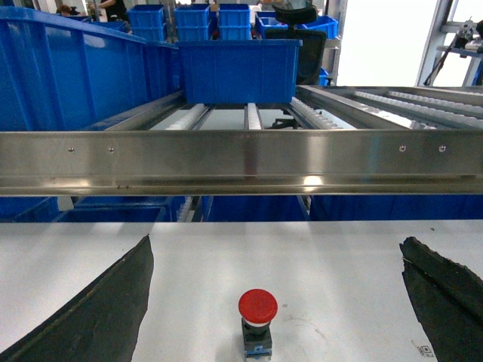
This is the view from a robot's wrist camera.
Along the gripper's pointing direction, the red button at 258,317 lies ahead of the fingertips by 0.106 m.
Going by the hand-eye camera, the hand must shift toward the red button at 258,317 down.
